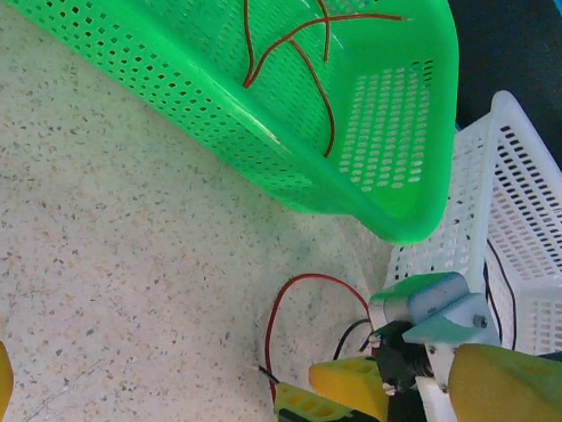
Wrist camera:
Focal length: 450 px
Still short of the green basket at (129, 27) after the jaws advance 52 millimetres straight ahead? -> yes
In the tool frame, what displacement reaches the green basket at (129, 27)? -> left 42 millimetres, up 54 millimetres and forward 128 millimetres
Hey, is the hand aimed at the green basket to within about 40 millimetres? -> no
